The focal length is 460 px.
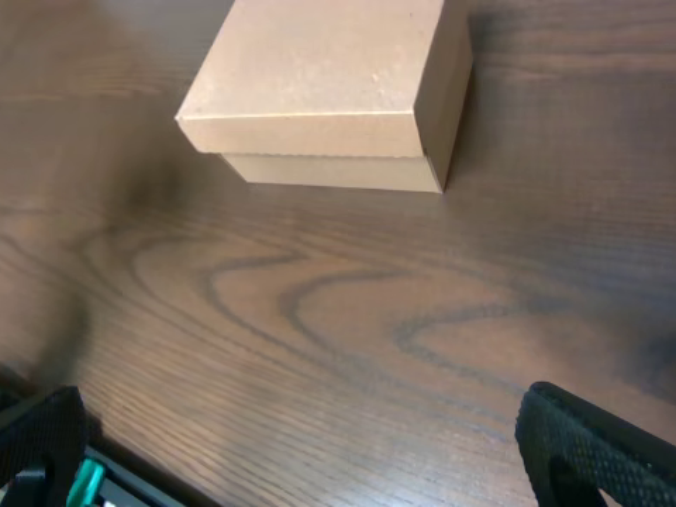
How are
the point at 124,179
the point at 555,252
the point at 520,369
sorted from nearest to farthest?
the point at 520,369, the point at 555,252, the point at 124,179

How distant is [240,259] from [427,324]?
0.585 ft

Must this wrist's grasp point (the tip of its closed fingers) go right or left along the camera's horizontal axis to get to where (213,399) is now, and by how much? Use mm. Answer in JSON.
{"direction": "left", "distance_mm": 93}

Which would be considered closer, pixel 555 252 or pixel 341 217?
pixel 555 252

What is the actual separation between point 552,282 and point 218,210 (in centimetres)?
29.7

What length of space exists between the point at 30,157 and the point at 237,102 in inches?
19.13

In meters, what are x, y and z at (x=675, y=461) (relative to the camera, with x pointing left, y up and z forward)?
(-0.045, -0.028, 0.065)

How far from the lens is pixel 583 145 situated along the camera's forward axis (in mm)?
336

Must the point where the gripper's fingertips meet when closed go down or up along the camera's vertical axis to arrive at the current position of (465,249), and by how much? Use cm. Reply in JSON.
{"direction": "up", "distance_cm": 3.7}

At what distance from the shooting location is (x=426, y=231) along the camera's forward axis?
1.162ft

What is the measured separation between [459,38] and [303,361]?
10.63 inches

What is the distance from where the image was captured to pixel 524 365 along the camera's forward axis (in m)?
0.29

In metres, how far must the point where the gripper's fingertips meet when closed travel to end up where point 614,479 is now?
0.06

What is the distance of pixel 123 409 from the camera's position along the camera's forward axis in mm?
393

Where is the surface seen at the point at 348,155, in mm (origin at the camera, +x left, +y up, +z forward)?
(-7, 70, 327)

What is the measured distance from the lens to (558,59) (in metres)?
0.37

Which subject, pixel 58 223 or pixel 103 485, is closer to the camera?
pixel 103 485

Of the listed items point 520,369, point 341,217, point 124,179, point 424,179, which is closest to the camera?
point 520,369

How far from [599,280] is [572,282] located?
1.5 cm

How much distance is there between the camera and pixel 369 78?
0.972 ft

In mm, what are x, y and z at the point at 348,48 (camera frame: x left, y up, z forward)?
(-7, 141, 315)

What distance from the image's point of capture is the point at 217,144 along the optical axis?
363mm

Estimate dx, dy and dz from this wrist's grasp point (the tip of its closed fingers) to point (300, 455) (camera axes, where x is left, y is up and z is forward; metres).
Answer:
(0.018, -0.108, 0.225)

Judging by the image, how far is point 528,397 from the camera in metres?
0.10

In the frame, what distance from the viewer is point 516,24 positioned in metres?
0.40

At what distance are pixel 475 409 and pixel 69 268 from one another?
1.479 feet

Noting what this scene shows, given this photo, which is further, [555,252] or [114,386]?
[114,386]
